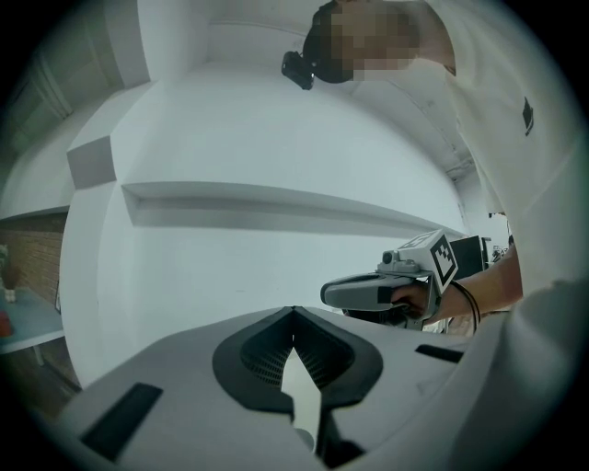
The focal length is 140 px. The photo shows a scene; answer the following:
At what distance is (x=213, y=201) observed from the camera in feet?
2.020

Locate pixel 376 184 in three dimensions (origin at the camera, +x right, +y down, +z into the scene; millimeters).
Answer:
(501, -312, 754)

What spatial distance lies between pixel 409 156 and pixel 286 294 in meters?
1.652

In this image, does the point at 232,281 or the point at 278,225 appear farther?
the point at 278,225

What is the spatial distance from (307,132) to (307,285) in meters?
0.846

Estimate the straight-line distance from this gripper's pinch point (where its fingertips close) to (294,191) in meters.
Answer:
0.545

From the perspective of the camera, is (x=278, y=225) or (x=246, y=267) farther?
(x=278, y=225)

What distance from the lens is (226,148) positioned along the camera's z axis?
529mm

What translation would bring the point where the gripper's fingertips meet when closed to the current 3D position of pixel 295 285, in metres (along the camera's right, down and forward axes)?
(-0.004, 0.196, 0.550)

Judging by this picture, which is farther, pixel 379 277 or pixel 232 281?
pixel 232 281

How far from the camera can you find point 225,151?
0.525 metres

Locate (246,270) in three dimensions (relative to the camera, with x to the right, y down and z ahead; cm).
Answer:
(-22.5, 16.5, 60.8)

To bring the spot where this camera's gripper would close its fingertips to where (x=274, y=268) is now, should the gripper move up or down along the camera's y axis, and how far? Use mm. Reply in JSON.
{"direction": "down", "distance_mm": 104}

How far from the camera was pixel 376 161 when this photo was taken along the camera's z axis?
0.815 meters

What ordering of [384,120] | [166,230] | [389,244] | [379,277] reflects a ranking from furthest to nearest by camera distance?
1. [384,120]
2. [389,244]
3. [166,230]
4. [379,277]

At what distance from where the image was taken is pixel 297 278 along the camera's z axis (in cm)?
66.9

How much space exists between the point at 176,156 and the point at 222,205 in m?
0.315

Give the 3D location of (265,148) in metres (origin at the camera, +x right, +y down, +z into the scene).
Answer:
(-0.139, -0.407, 0.584)

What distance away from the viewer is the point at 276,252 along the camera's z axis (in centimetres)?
66.3

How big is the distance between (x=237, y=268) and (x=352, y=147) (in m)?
0.959

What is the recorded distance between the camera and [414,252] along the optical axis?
5.57 inches

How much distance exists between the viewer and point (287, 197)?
648 millimetres

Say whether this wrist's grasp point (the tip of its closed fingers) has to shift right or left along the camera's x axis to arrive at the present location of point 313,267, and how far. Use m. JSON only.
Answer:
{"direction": "right", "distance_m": 0.086}

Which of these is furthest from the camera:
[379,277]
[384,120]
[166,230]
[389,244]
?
[384,120]

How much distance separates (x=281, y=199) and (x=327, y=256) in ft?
1.260

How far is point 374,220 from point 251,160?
2.760 ft

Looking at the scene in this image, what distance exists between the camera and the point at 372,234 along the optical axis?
0.858m
